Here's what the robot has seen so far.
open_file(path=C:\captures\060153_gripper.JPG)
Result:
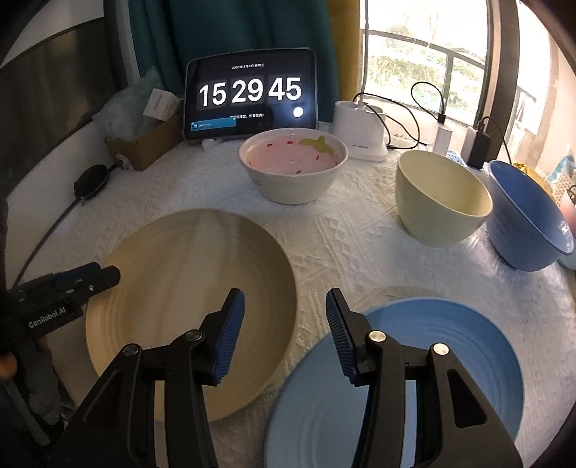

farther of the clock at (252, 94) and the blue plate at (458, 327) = the clock
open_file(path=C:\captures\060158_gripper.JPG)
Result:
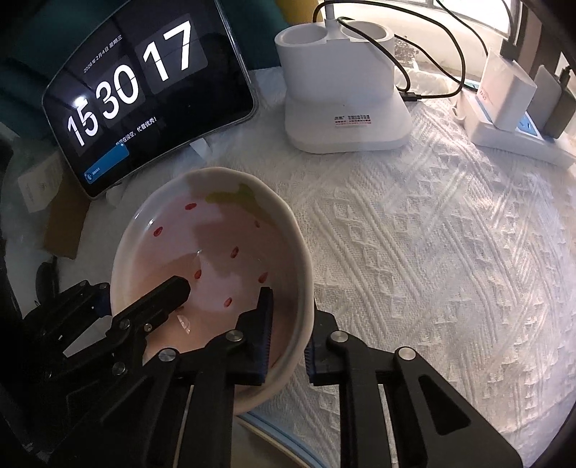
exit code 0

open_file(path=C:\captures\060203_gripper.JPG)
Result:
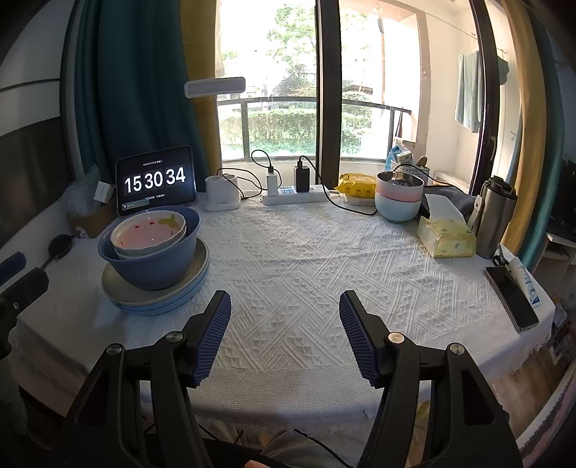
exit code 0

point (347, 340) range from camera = 248 mm
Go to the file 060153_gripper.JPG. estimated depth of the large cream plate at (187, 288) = 183 mm
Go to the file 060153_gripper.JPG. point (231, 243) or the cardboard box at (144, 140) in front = point (231, 243)
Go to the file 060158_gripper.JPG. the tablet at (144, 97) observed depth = 144 mm
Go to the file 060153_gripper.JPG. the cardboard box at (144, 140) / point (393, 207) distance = 401 mm
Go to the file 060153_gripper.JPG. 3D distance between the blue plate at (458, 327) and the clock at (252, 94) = 431 mm
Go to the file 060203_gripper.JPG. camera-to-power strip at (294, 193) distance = 595 mm
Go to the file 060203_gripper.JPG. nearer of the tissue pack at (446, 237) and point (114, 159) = the tissue pack at (446, 237)
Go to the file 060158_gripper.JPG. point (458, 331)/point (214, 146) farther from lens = point (214, 146)
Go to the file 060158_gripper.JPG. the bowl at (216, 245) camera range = 142 mm
